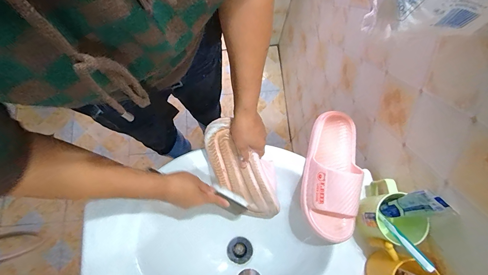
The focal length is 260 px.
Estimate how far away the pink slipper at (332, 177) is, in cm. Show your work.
Edges: (343, 113), (322, 238)
Actual size across the view ~ 24.9 cm
Size in the image = sqrt((343 - 322)**2 + (238 - 113)**2) = 127 px
Distance = focal length * actual size / size in the image = 260 * 24.9 / 127 = 51.0 cm
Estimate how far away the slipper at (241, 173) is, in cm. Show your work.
Edges: (206, 126), (276, 214)
Actual size across the view ~ 24.3 cm
Size in the image = sqrt((276 - 206)**2 + (214 - 126)**2) = 112 px
Distance = focal length * actual size / size in the image = 260 * 24.3 / 112 = 56.4 cm
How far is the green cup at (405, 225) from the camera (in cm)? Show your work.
Edges: (356, 220), (429, 221)
Actual size across the view ~ 13.5 cm
Size in the image = sqrt((429 - 356)**2 + (221 - 220)**2) = 73 px
Distance = focal length * actual size / size in the image = 260 * 13.5 / 73 = 48.1 cm
